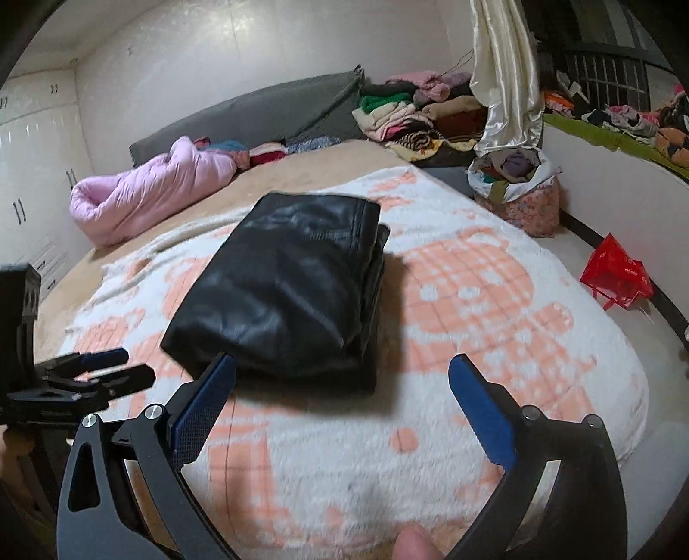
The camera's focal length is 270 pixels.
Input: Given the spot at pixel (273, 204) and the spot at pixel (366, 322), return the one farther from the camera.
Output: Out of the spot at pixel (273, 204) and the spot at pixel (366, 322), the one further from the camera is the spot at pixel (273, 204).
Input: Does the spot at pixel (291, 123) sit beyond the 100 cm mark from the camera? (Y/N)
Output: Y
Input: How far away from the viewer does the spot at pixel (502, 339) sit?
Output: From where the picture was taken, the spot at pixel (502, 339) is about 22.9 cm away.
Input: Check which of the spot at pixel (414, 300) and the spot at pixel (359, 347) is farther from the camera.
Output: Seen from the camera, of the spot at pixel (414, 300) and the spot at pixel (359, 347) the further one is the spot at pixel (414, 300).
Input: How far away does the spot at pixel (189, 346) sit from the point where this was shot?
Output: The range from the camera to the spot at pixel (189, 346) is 20.5 cm.
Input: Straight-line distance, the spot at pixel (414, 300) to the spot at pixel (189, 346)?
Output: Taking depth into account, the spot at pixel (414, 300) and the spot at pixel (189, 346) are 24.2 cm apart.
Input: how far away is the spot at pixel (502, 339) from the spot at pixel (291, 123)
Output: The distance from the spot at pixel (291, 123) to the spot at pixel (502, 339) is 206.3 cm.
